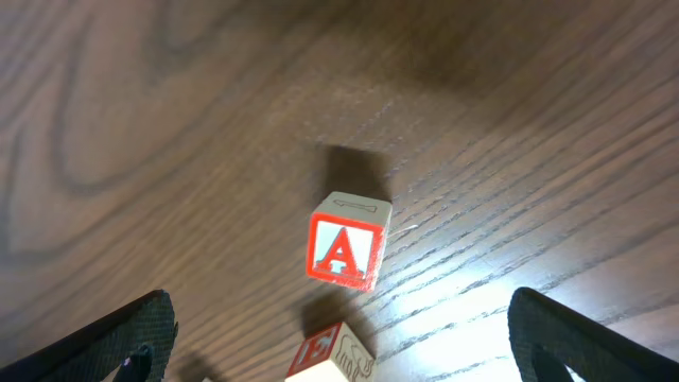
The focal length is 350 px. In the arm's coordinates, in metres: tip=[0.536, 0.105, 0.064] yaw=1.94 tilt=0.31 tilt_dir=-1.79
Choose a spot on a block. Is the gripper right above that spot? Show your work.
Block: pixel (350, 218)
Going straight down, the gripper lands at: (364, 251)
Error right in the image: about -0.006 m
Error up in the image: about 0.013 m
Image right, in the arm's axes = (cos(yaw), sin(yaw)) = (cos(1.94), sin(1.94)) = (-0.361, 0.933)
Image up, in the arm's axes = (-sin(yaw), cos(yaw)) = (-0.933, -0.361)
Move = error right * image right + error up * image up = -0.006 * (-0.361, 0.933) + 0.013 * (-0.933, -0.361) = (-0.010, -0.010) m
Target = tip + move = (0.536, 0.105) + (-0.010, -0.010) = (0.526, 0.095) m
Distance to move = sqrt((-0.010)^2 + (-0.010)^2) = 0.014 m
Lined up (within 0.02 m)? 0.014 < 0.02, so yes
